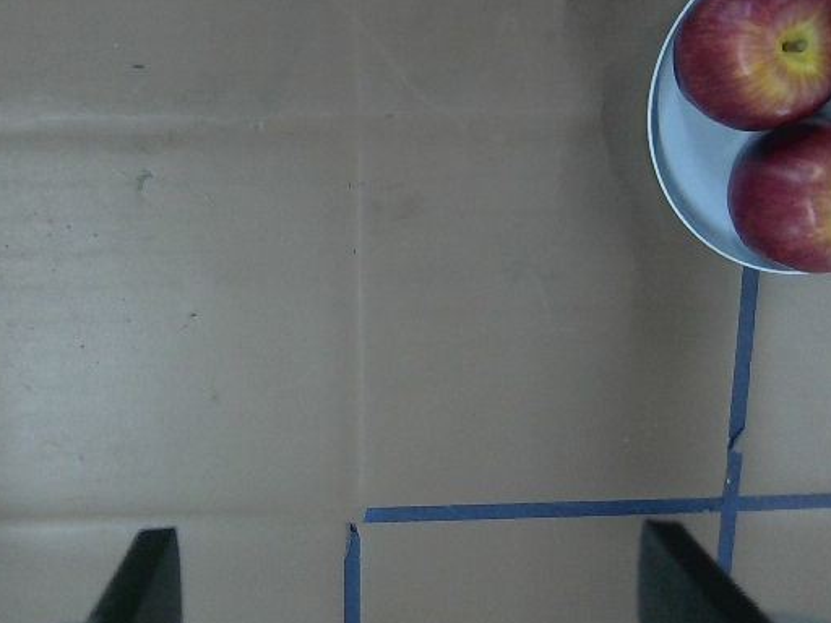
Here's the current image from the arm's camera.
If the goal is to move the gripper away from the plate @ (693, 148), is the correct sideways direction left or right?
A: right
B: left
B

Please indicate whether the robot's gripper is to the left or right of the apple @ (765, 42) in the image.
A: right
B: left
B

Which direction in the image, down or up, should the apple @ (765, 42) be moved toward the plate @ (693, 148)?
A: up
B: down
B

